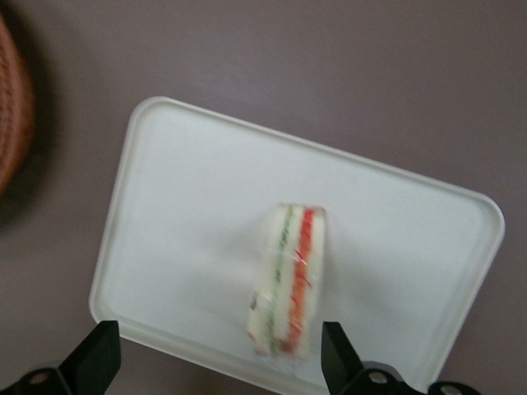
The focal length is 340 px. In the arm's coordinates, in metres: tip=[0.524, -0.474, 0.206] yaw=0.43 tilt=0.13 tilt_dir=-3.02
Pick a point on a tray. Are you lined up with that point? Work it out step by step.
Tray: at (177, 213)
Spot straight below the gripper: (260, 242)
Gap right in the image ~ -0.088 m
Gap up in the image ~ 0.031 m
Image right, in the arm's axes = (cos(yaw), sin(yaw)) = (cos(0.43), sin(0.43)) = (0.909, 0.417)
Image up, in the arm's axes = (-sin(yaw), cos(yaw)) = (-0.417, 0.909)
Move = gap right * image right + gap up * image up = -0.088 * (0.909, 0.417) + 0.031 * (-0.417, 0.909) = (-0.093, -0.009) m
New position = tip + move = (0.524, -0.474) + (-0.093, -0.009) = (0.431, -0.483) m
Length of the move = sqrt((-0.093)**2 + (-0.009)**2) = 0.093 m
Lined up (within 0.02 m)? 0.093 >= 0.02, so no
